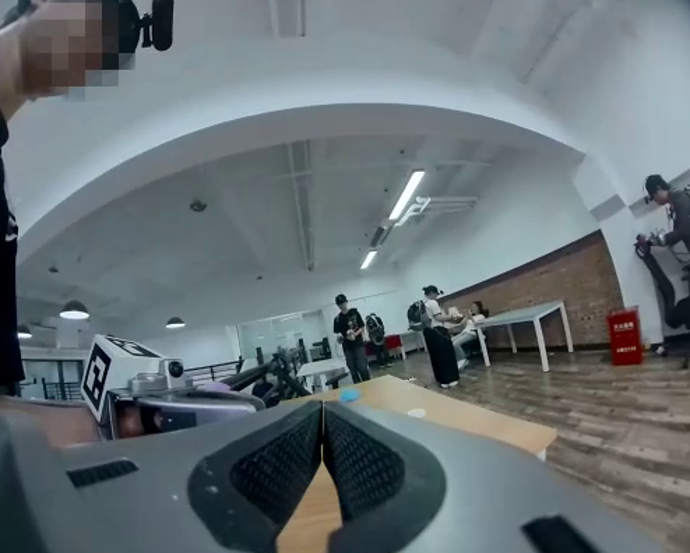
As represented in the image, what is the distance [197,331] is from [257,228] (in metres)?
3.691

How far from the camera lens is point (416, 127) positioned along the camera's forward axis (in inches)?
45.15

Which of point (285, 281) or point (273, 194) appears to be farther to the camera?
point (285, 281)

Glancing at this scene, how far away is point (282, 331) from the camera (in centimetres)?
556.1

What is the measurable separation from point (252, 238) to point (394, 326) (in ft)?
15.249

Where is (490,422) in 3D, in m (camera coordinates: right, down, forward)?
(0.467, 0.434, 0.506)

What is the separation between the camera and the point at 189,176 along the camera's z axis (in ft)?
7.515

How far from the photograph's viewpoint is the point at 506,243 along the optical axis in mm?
3189

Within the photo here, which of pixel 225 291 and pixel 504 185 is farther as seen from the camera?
pixel 225 291

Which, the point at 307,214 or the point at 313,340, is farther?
the point at 313,340

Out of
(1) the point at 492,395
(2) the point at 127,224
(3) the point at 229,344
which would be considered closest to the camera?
(1) the point at 492,395

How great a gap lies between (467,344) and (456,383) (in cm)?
101.0

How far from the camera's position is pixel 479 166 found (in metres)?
3.197

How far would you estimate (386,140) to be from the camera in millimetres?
2667

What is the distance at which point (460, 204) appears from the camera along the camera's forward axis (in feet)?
11.783

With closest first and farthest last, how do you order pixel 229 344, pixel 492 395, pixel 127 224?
pixel 492 395
pixel 127 224
pixel 229 344

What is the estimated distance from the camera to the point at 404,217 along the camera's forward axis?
3708 millimetres

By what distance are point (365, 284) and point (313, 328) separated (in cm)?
211.5

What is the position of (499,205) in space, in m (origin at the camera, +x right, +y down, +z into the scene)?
(2.587, -1.211, 3.147)

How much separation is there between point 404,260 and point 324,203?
12.630ft

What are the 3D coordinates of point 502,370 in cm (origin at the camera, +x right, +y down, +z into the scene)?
(238.2, 133.2, 263.4)

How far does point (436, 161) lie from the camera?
2.918 metres

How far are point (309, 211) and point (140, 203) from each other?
9.192 feet
